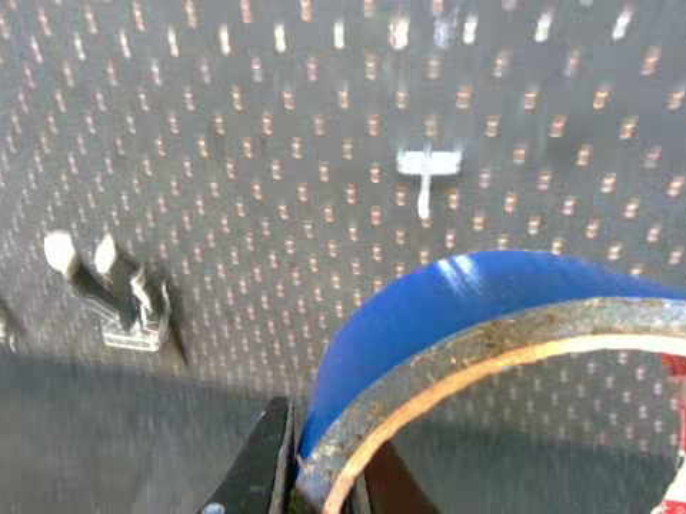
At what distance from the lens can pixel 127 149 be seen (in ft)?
0.832

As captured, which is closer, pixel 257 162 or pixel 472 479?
pixel 257 162

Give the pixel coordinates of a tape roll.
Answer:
(433,309)

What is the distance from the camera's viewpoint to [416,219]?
246 mm

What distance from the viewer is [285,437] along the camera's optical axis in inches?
3.15

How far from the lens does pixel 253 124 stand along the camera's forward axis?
0.228m

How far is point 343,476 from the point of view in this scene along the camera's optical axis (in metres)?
0.066

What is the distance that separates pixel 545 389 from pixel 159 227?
0.273 meters

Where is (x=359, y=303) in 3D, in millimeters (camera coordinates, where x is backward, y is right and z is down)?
(-299, 10, 30)

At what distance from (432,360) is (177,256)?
0.271 meters

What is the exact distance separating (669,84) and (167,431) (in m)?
0.396

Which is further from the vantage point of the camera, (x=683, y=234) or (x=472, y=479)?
(x=472, y=479)

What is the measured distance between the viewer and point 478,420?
0.357 metres

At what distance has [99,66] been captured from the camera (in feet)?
0.736

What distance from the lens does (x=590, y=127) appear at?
199 millimetres

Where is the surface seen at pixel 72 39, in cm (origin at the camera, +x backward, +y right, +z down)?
(-21.7, -13.0, -10.5)

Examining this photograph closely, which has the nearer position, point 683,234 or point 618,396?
point 683,234

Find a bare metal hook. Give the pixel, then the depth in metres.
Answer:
(429, 162), 0.223 metres

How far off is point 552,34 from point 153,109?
184 millimetres
